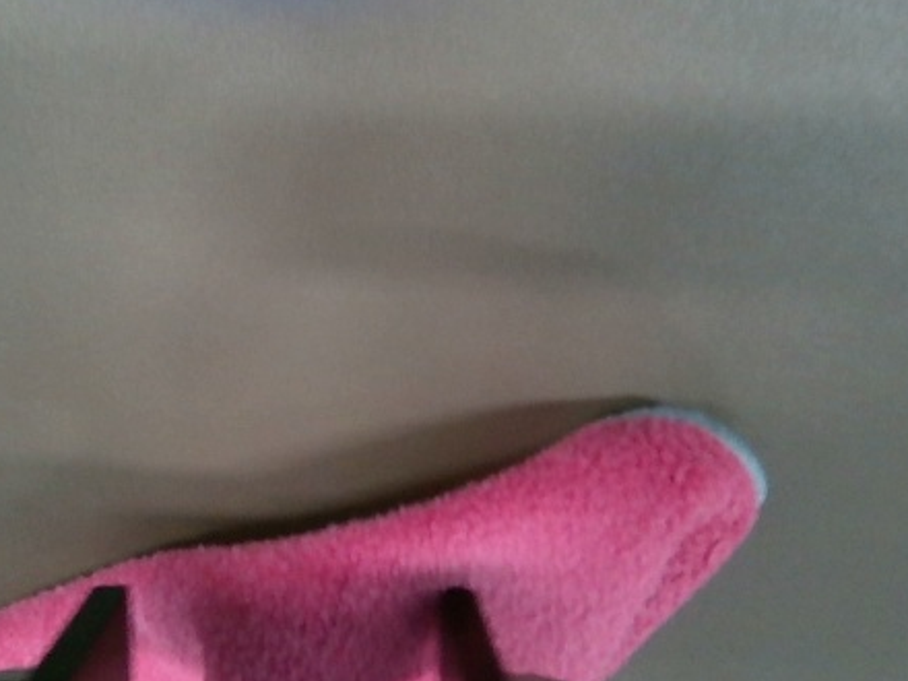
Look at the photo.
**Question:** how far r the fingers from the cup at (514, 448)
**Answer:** No cup in view, so I can't say.

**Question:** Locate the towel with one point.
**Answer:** (566, 533)

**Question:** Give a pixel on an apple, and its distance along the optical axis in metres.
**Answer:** I can't see the apple here.

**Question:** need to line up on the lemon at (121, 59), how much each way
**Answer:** I can't answer that: there isn't a lemon in the photo.

